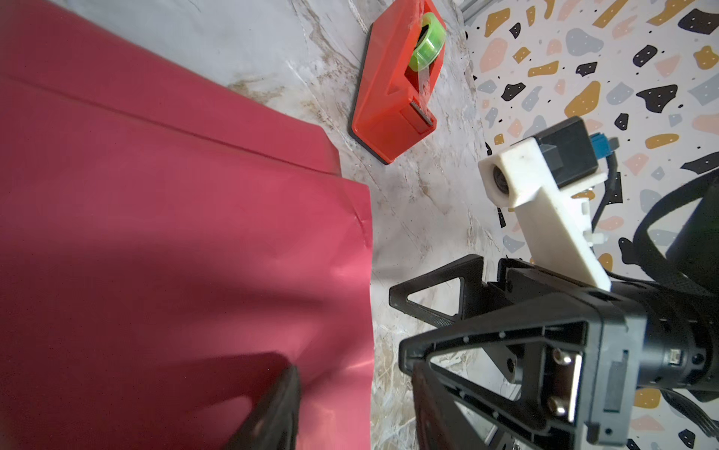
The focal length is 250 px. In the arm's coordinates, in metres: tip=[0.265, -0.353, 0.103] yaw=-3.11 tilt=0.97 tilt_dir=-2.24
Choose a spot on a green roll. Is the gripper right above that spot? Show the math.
Green roll: pixel (430, 42)
Where the gripper would land: (324, 374)
Offset right in the image ≈ 0.117 m
Offset up in the image ≈ 0.245 m
Image right, in the arm's axes = (cos(yaw), sin(yaw)) = (cos(-3.11), sin(-3.11)) = (-1.000, -0.032)
Image up, in the arm's axes = (-sin(yaw), cos(yaw)) = (0.032, -1.000)
Move = offset right * image right + offset up * image up = 0.117 * (-1.000, -0.032) + 0.245 * (0.032, -1.000) = (-0.109, -0.249) m
Goal = tip + move = (0.265, -0.353) + (-0.109, -0.249) = (0.156, -0.602) m
Distance to move = sqrt((-0.109)^2 + (-0.249)^2) = 0.272 m
Lined up (within 0.02 m)? 0.272 >= 0.02, so no
